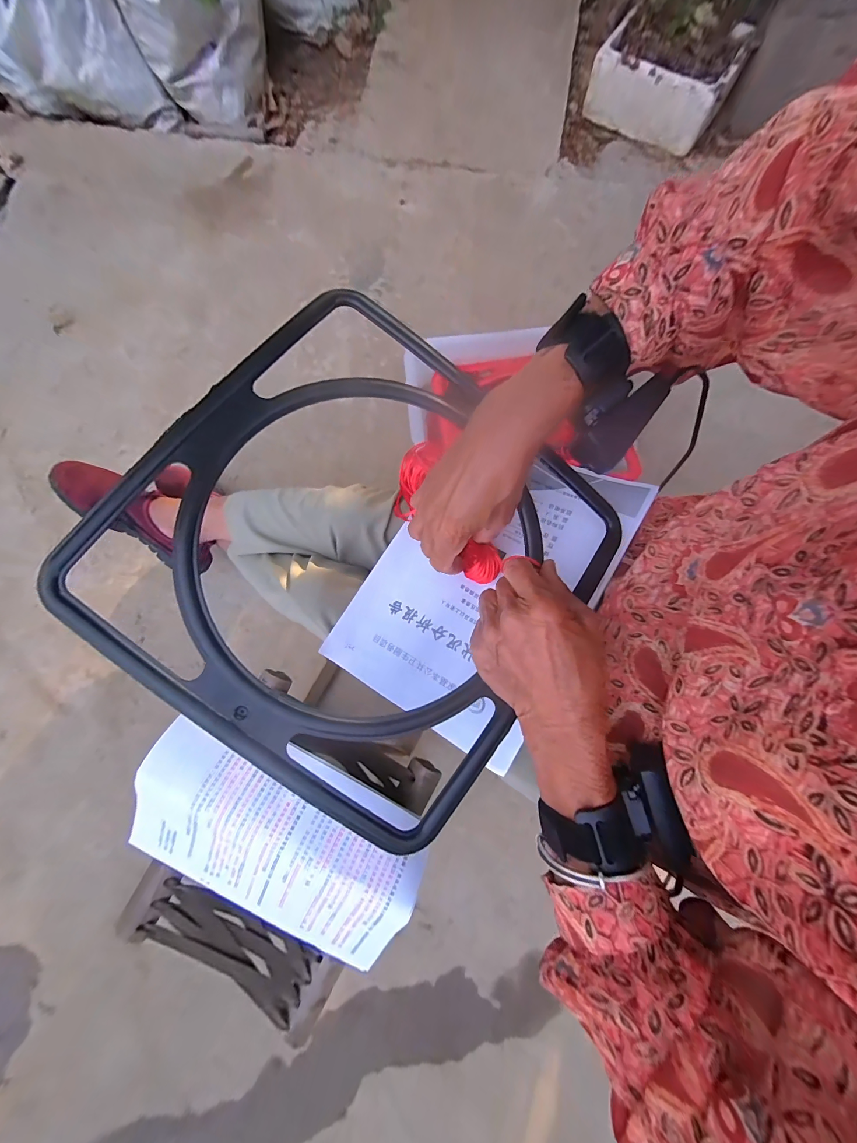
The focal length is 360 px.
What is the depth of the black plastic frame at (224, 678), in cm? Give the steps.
Endpoints: (109, 484), (485, 767)
Physical size: about 35.6 cm
Size in the image = sqrt((485 - 109)^2 + (767 - 484)^2) = 471 px
Distance = focal length * physical size / size in the image = 360 * 35.6 / 471 = 27.2 cm
